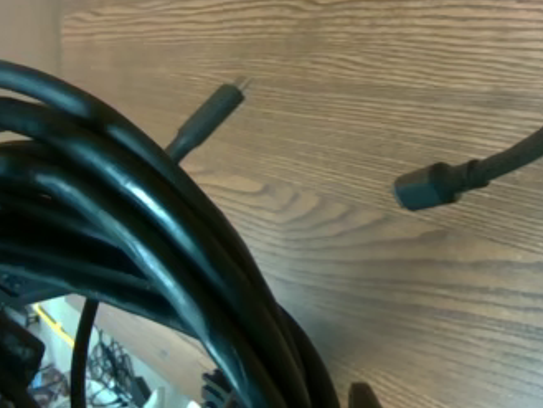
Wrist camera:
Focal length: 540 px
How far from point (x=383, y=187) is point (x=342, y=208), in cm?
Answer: 4.4 centimeters
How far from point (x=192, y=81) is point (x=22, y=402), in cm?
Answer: 45.6 centimeters
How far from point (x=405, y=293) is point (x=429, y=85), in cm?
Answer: 14.6 centimeters
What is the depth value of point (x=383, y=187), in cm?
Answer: 38.3 centimeters
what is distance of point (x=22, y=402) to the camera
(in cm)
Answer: 13.2 centimeters
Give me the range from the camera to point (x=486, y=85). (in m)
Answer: 0.318 meters
